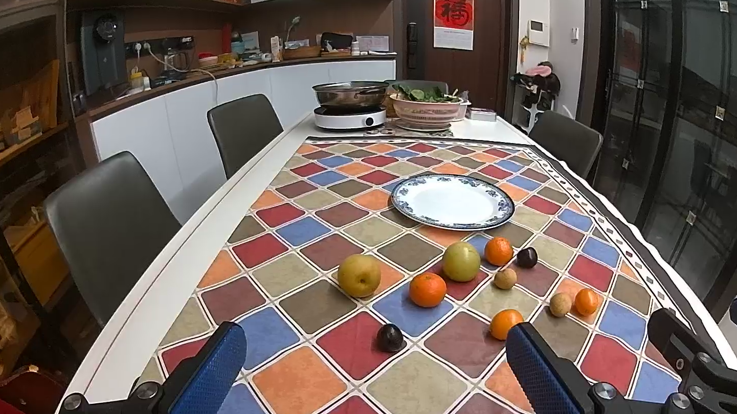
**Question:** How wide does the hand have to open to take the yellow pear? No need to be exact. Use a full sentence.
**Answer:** For the yellow pear, the width is 5 cm.

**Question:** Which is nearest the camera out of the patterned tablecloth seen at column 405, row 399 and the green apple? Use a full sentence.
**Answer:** Of the patterned tablecloth and the green apple, the one in front from the camera's view is the patterned tablecloth.

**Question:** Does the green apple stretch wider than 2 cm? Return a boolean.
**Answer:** True

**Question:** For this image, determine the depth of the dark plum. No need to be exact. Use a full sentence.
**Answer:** The estimated depth of the dark plum from the camera is 28 cm.

